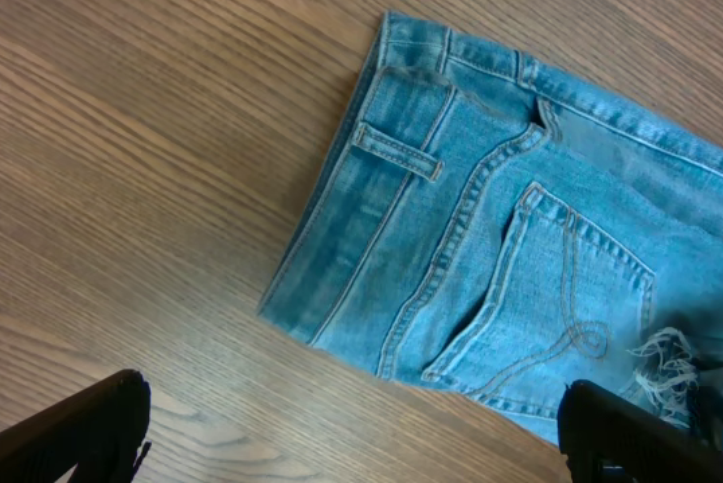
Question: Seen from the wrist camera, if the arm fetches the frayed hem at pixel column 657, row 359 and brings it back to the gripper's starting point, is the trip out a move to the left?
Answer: no

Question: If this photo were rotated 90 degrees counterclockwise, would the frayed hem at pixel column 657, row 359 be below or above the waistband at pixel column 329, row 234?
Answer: above

